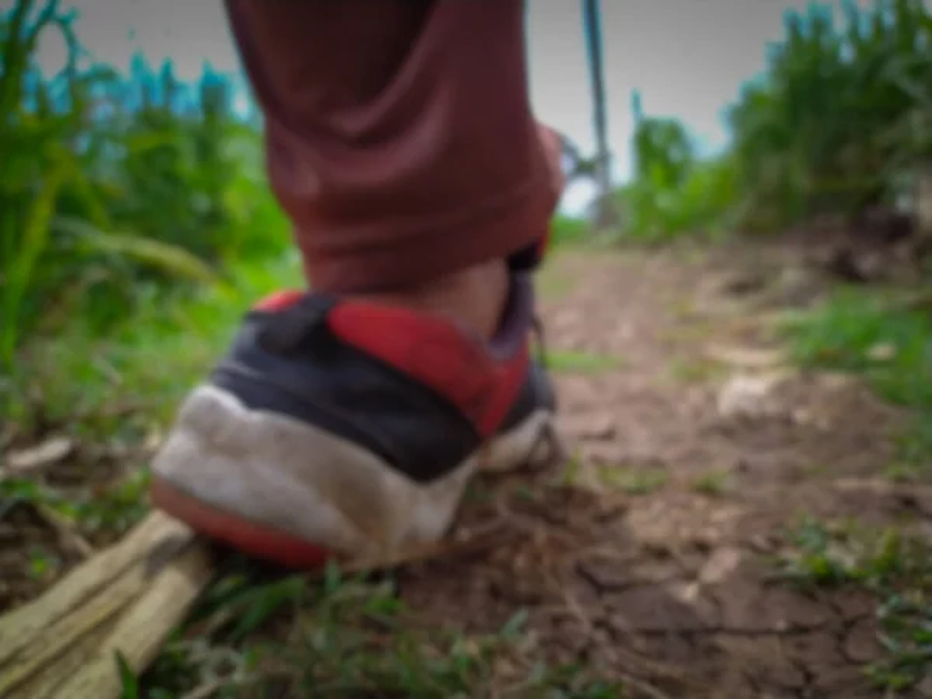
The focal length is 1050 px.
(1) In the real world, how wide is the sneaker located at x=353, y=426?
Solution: 106 mm
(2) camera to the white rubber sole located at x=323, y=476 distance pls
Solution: 403 mm
